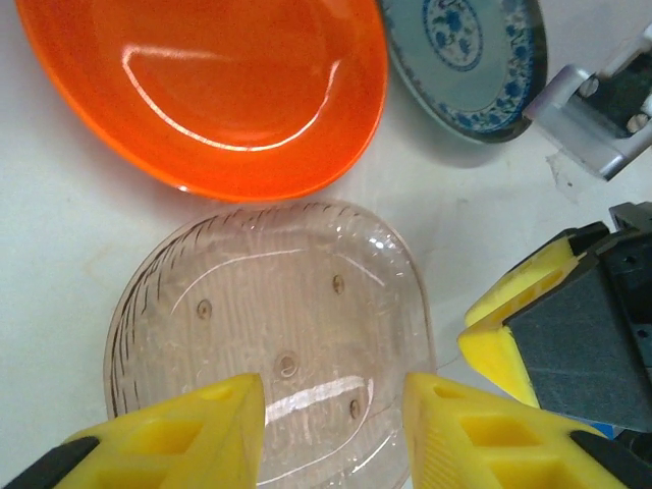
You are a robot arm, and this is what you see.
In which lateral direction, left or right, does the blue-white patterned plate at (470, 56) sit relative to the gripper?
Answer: right
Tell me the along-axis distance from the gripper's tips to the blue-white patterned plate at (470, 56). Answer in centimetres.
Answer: 21.6
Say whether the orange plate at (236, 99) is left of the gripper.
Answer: yes
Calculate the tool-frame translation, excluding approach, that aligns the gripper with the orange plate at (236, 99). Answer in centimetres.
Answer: left by 4.1 and up by 5.4
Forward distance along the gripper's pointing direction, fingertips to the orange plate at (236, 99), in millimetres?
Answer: 112
